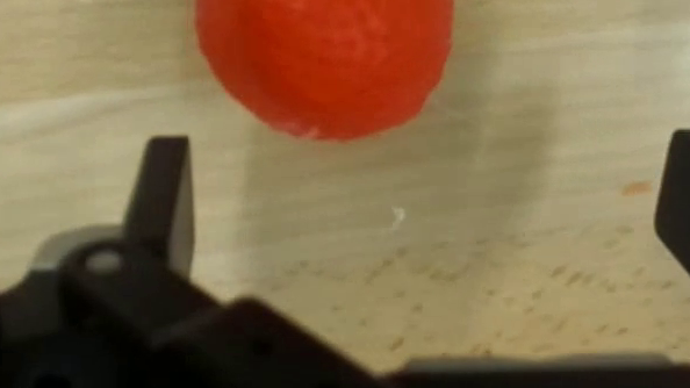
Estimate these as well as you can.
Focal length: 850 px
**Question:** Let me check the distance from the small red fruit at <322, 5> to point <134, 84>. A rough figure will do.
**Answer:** 5 cm

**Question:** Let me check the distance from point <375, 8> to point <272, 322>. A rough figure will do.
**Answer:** 6 cm

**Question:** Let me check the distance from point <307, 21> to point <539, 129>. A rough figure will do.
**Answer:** 6 cm

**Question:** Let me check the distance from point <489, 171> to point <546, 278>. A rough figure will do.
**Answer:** 3 cm

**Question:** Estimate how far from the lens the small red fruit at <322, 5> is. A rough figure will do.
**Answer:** 13 cm

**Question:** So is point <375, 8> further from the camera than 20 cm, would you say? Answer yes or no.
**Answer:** no

